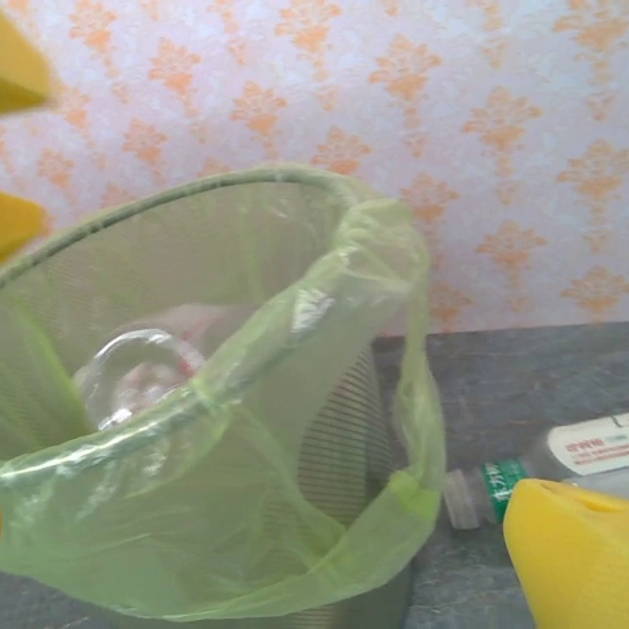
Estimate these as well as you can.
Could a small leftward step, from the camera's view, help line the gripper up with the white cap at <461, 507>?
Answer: No.
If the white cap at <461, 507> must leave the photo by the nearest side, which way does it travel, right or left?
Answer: Right.
